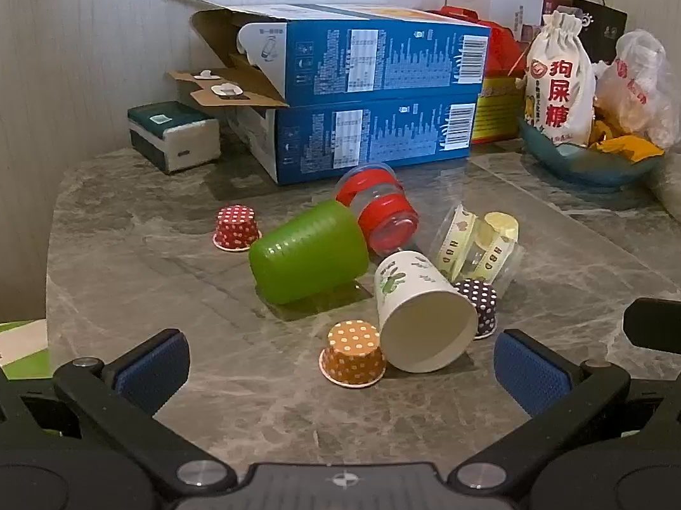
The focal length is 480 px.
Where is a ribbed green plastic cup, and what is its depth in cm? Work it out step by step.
Pixel: (317, 251)
Opposite edges: (253, 273), (361, 232)
Size in the image = √((361 - 253)² + (273 - 232)²) = 116 px
True size ≈ 9.4 cm
Depth = focal length × true size / size in the image = 480 × 9.4 / 116 = 38.9 cm
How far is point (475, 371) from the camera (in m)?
0.34
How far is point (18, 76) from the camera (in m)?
0.56
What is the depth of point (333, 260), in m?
0.38
